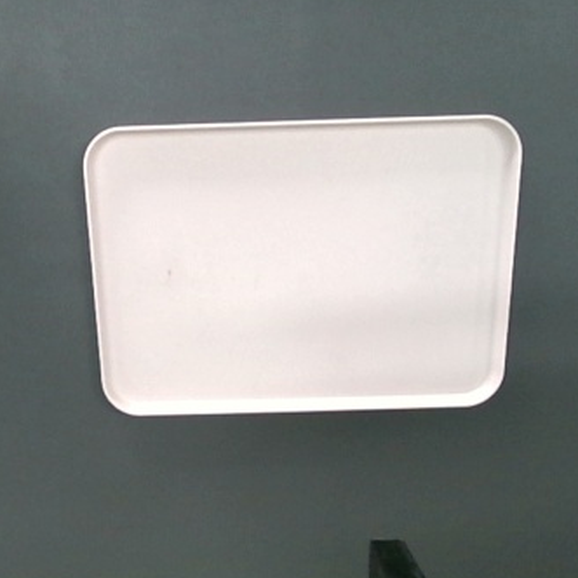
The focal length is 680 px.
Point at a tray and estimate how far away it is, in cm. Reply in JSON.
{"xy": [300, 265], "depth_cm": 58.1}
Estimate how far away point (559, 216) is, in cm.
56.3
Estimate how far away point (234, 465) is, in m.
0.633
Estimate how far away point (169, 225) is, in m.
0.571
